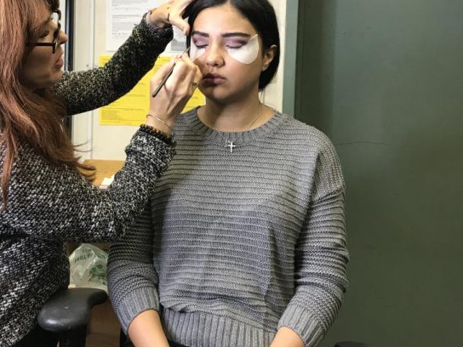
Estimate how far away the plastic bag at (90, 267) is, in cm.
185.1
